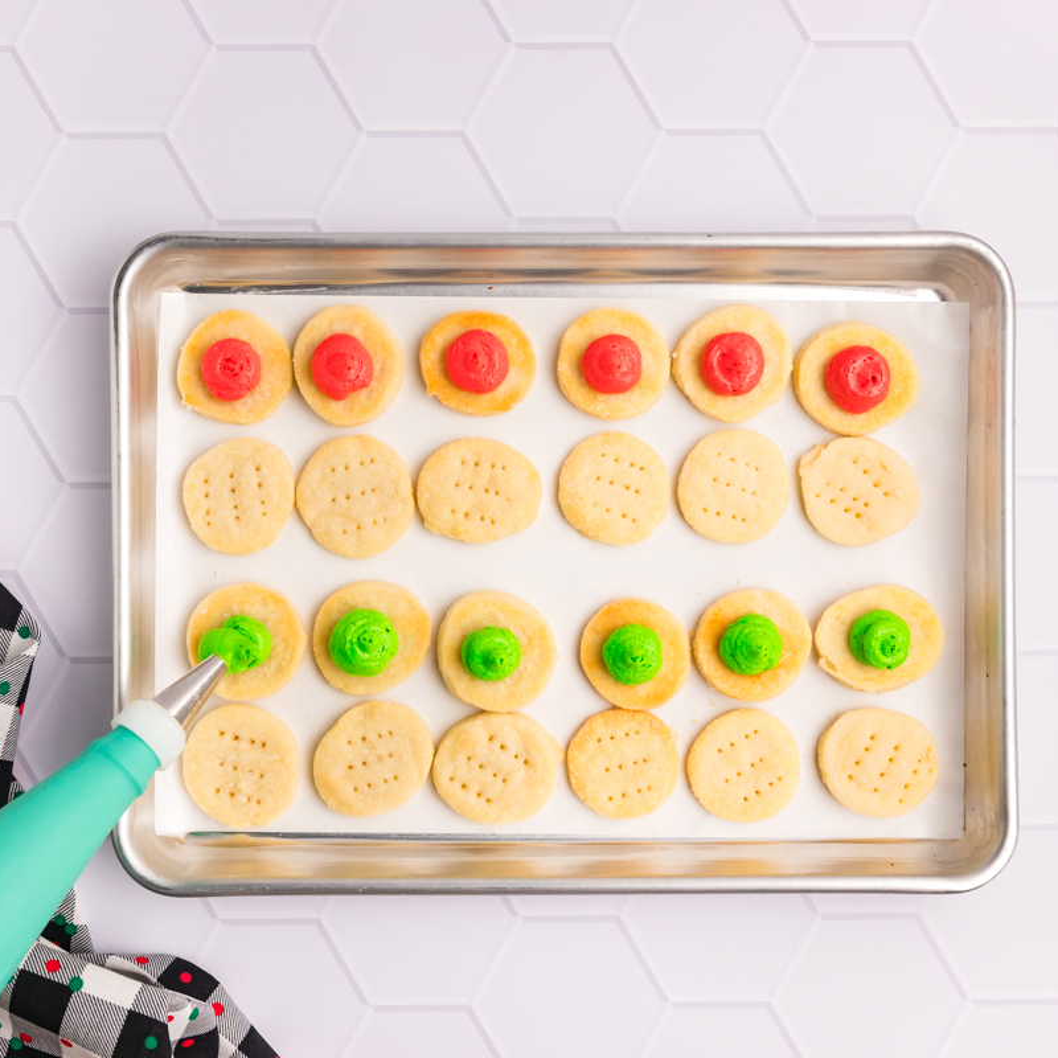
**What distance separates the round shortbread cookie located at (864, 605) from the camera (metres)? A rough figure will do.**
Approx. 0.40 metres

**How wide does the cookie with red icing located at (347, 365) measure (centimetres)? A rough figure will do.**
Approx. 4 centimetres

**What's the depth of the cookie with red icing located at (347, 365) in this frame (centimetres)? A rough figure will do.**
Approx. 39 centimetres

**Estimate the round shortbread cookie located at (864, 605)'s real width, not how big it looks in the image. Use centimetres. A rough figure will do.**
Approx. 5 centimetres

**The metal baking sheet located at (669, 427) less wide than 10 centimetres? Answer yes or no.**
No

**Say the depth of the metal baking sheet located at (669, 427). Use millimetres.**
Approx. 410 millimetres

